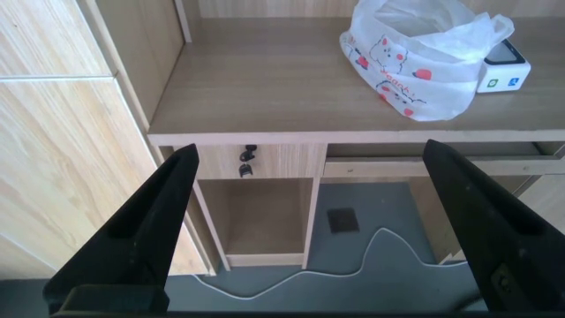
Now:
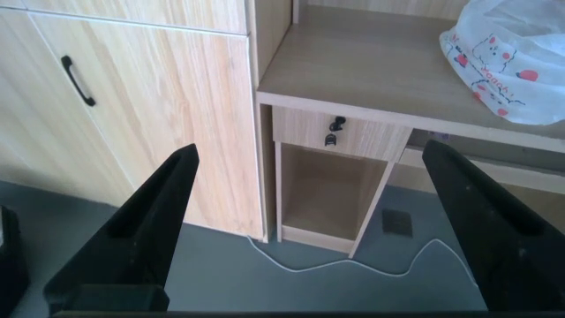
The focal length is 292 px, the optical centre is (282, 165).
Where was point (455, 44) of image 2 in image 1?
[354, 46]
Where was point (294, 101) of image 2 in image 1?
[193, 137]
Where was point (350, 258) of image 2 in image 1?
[304, 269]
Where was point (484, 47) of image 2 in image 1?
[378, 49]
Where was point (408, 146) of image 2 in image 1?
[329, 159]
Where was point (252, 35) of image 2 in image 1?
[121, 74]
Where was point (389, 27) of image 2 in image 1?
[290, 33]
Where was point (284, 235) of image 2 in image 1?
[232, 263]
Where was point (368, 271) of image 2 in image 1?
[323, 278]
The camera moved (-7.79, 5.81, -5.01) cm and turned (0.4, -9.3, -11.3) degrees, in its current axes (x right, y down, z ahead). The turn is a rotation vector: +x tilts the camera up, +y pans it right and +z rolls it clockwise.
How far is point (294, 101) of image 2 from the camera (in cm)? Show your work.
In image 1: (193, 137)
Lens distortion: small
Corrected for the turn = (193, 137) rotated by (-0.4, 9.3, 11.3) degrees = (249, 128)
Parallax in x = 249 - 294 = -45 px
Pixels from centre = 249 - 282 = -33 px
Depth = (focal length * move right - pixels from centre * move ahead) / parallax = (292 * (-7.79) - (-33) * (-5.01)) / (-45) = (-2274.68 - 165.33) / (-45) = -2440.01 / (-45) = 54.2 cm
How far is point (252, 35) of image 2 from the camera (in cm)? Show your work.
In image 1: (121, 74)
Lens distortion: small
Corrected for the turn = (121, 74) rotated by (-0.4, 9.3, 11.3) degrees = (197, 59)
Parallax in x = 197 - 252 = -55 px
Pixels from centre = 197 - 282 = -85 px
Depth = (focal length * move right - pixels from centre * move ahead) / parallax = (292 * (-7.79) - (-85) * (-5.01)) / (-55) = (-2274.68 - 425.85) / (-55) = -2700.53 / (-55) = 49.1 cm
